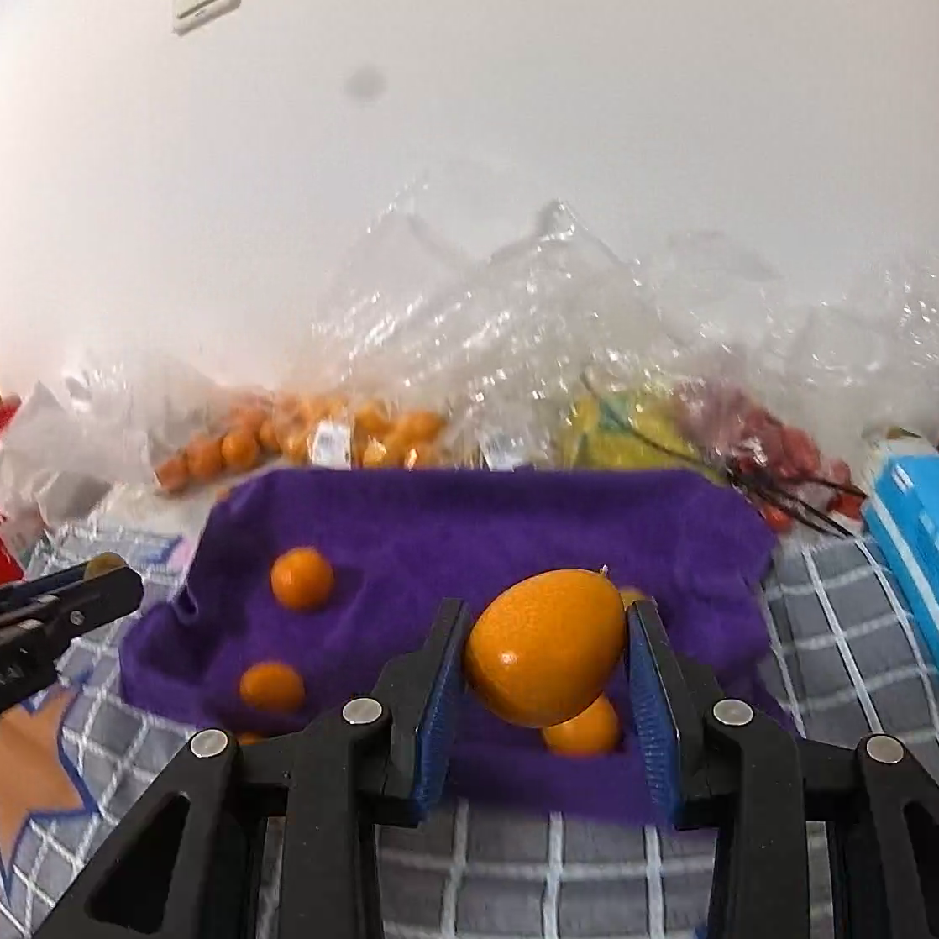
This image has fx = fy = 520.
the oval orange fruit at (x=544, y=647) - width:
3.0 cm.
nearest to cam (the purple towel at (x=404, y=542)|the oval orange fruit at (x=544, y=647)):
The oval orange fruit.
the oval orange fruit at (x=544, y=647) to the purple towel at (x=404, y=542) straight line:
26.8 cm.
